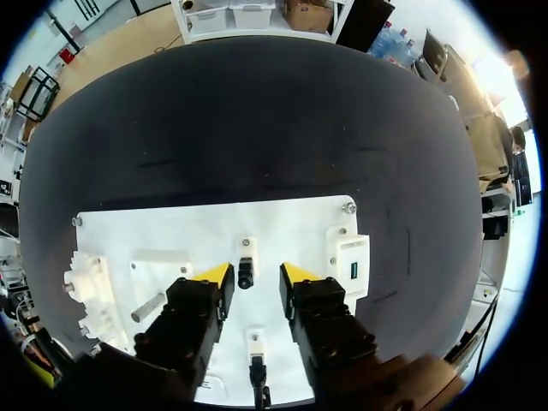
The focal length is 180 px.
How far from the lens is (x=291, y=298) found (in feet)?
0.262

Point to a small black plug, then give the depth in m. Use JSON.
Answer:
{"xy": [246, 274], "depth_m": 0.091}

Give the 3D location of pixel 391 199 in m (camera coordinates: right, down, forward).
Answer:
(0.126, 0.000, 0.147)

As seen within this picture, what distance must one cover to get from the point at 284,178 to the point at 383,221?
0.338 feet

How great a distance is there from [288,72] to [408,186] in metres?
0.179

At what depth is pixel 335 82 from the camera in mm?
160

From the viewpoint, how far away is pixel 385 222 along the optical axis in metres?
0.144

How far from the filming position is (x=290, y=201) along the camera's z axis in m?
0.137

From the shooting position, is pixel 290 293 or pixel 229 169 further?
pixel 229 169

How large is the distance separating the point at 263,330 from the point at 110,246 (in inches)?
6.28

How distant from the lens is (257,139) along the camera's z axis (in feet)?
0.478

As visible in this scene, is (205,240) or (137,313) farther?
(205,240)

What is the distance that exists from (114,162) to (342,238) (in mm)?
223

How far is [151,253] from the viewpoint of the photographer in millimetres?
126

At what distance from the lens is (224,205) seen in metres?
0.134

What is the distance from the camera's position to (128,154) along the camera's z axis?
13.8 cm

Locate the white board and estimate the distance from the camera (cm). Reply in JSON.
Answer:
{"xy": [172, 226], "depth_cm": 13.0}

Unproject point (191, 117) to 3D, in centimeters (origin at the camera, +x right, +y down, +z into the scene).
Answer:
(-6.7, -7.6, 14.5)

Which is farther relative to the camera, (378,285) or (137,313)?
(378,285)
